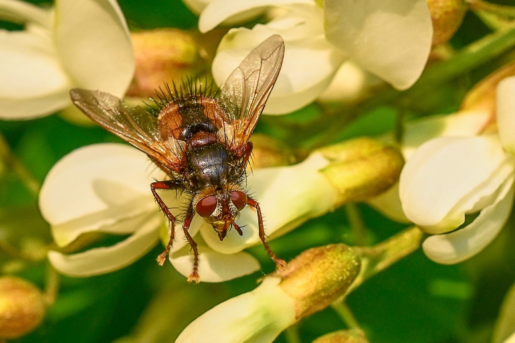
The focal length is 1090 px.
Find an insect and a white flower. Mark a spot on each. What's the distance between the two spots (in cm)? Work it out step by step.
Insect: at (200, 141), depth ~ 5.8 cm
White flower: at (138, 215), depth ~ 6.2 cm
Gap in the image plane ~ 0.6 cm
Depth gap = 6.2 - 5.8 = 0.4 cm
Total distance = sqrt(gap in the image plane**2 + depth gap**2) = sqrt(0.6**2 + 0.4**2) = 0.7 cm
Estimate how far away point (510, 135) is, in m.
0.06
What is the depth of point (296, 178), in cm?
6.0
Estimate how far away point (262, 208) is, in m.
0.06
